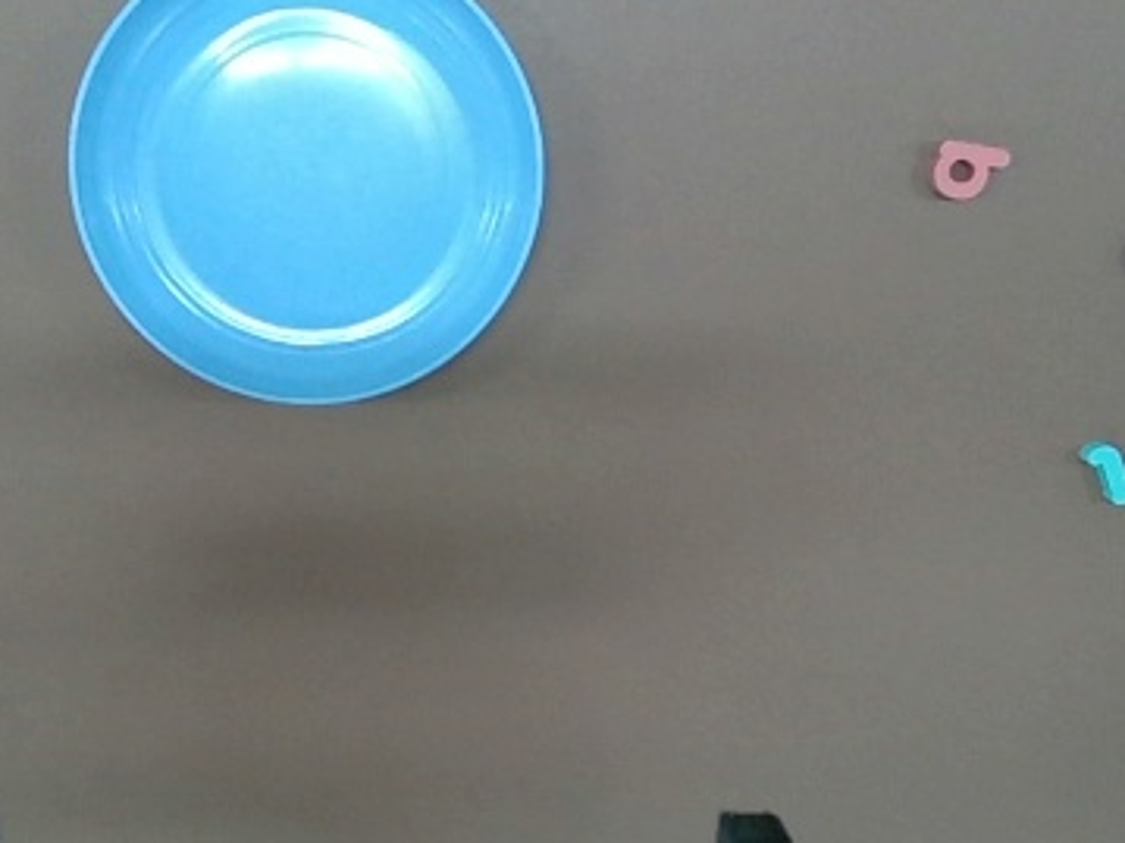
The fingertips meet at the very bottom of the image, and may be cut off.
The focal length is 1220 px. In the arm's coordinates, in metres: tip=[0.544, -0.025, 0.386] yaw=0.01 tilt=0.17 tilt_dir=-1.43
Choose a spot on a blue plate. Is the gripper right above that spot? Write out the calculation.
Blue plate: at (308, 123)
Going straight down, the gripper lands at: (396, 303)
Error right in the image ≈ -0.035 m
Error up in the image ≈ 0.078 m
Image right, in the arm's axes = (cos(yaw), sin(yaw)) = (cos(0.01), sin(0.01)) = (1.000, 0.010)
Image up, in the arm's axes = (-sin(yaw), cos(yaw)) = (-0.010, 1.000)
Move = error right × image right + error up × image up = -0.035 × (1.000, 0.010) + 0.078 × (-0.010, 1.000) = (-0.036, 0.078) m
Target = tip + move = (0.544, -0.025) + (-0.036, 0.078) = (0.508, 0.053) m
Length of the move = √((-0.036)² + 0.078²) = 0.086 m
Lined up (within 0.02 m)? 0.086 ≥ 0.02, so no
